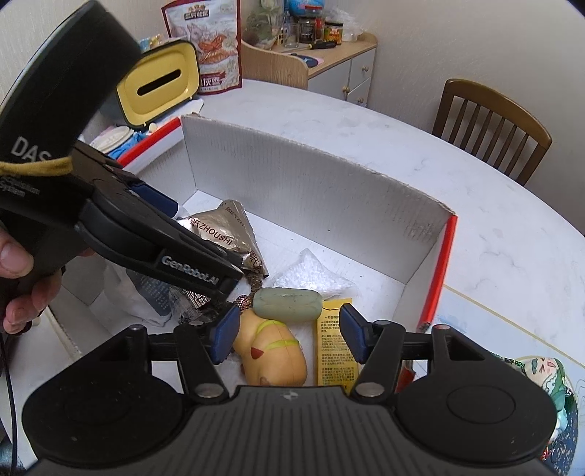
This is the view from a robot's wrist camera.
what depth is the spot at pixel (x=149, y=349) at About 7.4 cm
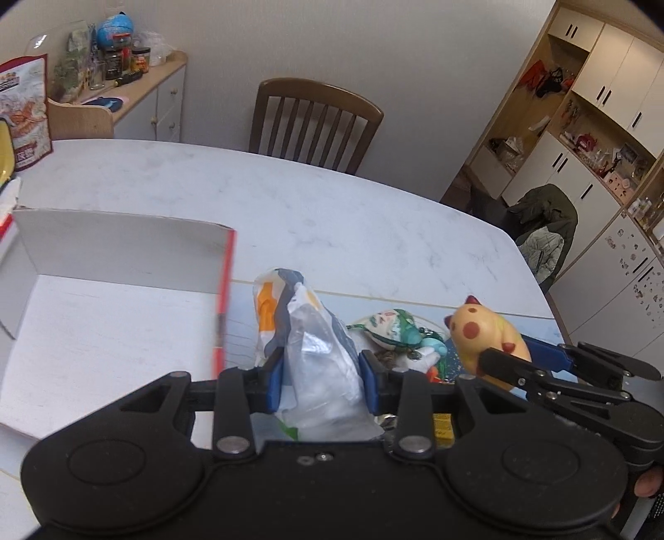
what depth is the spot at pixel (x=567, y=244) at About 111.6 cm
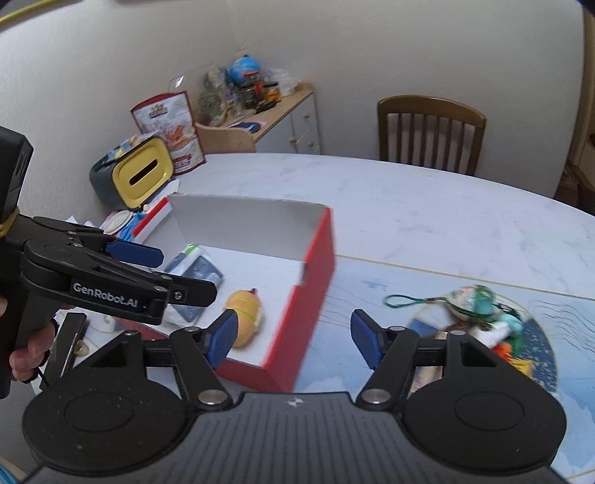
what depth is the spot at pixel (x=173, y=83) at About 67.7 cm
